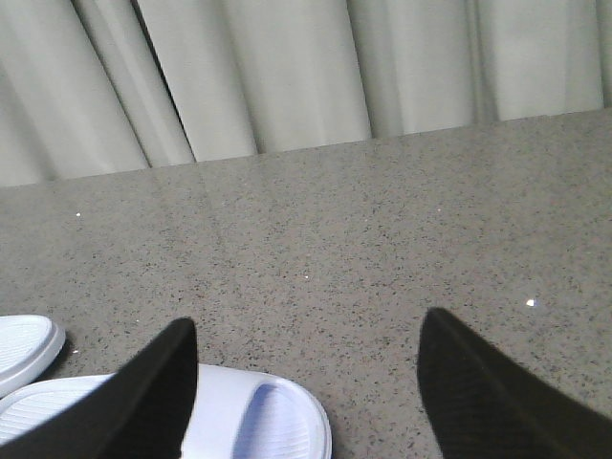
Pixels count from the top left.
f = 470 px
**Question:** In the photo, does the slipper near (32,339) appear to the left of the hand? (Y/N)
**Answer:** Y

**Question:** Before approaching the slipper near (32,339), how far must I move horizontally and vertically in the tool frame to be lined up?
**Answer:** 0.221 meters to the left and 0.154 meters down

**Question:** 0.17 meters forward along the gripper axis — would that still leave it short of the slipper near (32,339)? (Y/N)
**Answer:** Y

